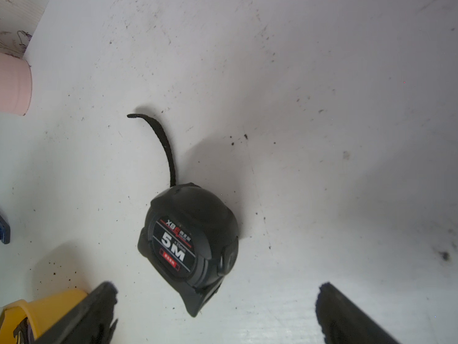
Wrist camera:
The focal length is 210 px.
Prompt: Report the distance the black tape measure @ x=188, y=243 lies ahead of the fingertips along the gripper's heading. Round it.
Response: 4 centimetres.

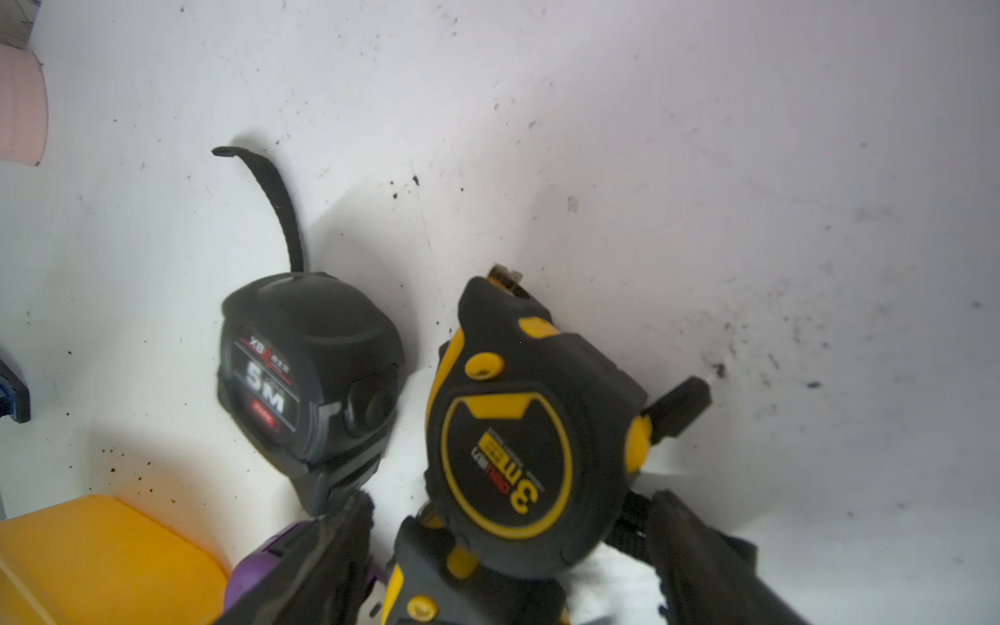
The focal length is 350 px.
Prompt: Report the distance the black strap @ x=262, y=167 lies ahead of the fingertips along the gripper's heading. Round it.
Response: 11 centimetres.

